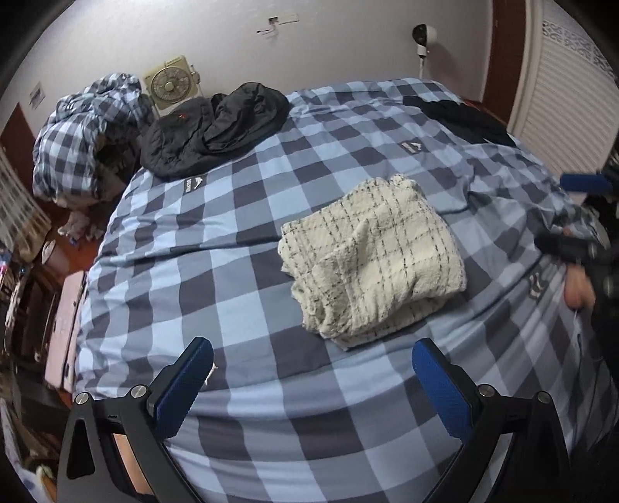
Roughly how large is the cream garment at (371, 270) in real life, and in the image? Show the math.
Physical size ≈ 21.8 cm
Edge pixels: (337, 201), (401, 328)
Size in the image = √((401 − 337)² + (328 − 201)²) = 142 px
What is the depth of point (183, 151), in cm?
65.6
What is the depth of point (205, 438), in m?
0.28
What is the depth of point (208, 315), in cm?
39.4
